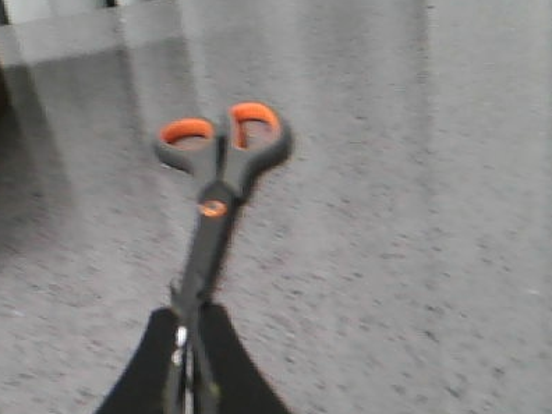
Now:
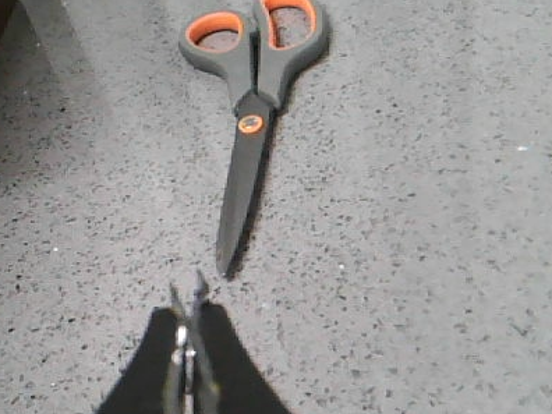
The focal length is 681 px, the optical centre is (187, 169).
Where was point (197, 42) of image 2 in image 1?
[169, 142]
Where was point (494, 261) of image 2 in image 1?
[431, 332]
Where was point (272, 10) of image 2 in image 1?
[240, 121]
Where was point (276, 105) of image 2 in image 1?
[238, 195]
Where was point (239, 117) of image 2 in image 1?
[202, 203]
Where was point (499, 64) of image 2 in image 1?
[440, 173]
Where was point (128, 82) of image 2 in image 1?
[103, 175]
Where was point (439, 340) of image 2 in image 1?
[378, 399]
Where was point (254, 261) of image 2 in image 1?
hidden
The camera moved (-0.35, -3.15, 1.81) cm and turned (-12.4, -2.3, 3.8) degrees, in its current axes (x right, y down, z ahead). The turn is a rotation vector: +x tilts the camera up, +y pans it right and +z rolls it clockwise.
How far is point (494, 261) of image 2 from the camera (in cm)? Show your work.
Same point in image 1: (431, 332)
Lens distortion: small
Without the rotation = (431, 332) rotated by (12.4, 2.3, -3.8) degrees = (461, 166)
Shift in y = 166 − 261 = -95 px
Pixels from centre = 166 − 169 = -3 px
Depth = (focal length × move down − pixels from centre × move ahead) / shift = (681 × (-3.15) − (-3) × 1.81) / (-95) = (-2145.15 − (-5.43)) / (-95) = -2139.72 / (-95) = 22.5 cm
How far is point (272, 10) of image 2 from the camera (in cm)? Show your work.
Same point in image 1: (240, 121)
Lens distortion: small
Without the rotation = (240, 121) rotated by (12.4, 2.3, -3.8) degrees = (262, -37)
Shift in y = -37 − 10 = -47 px
Pixels from centre = -37 − 169 = -206 px
Depth = (focal length × move down − pixels from centre × move ahead) / shift = (681 × (-3.15) − (-206) × 1.81) / (-47) = (-2145.15 − (-372.86)) / (-47) = -1772.29 / (-47) = 37.7 cm
